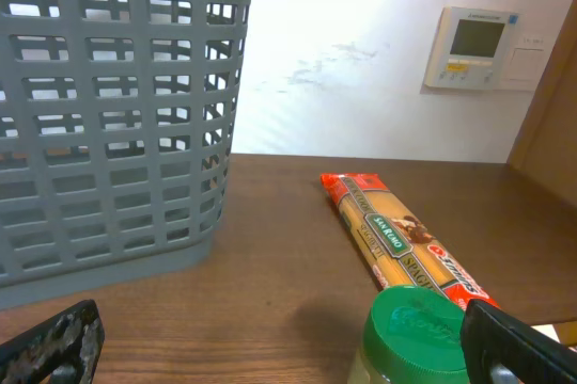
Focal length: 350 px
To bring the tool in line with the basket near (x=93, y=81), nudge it left.
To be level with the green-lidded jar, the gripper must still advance seven centimetres.
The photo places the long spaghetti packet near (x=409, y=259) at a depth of thirty-five centimetres.
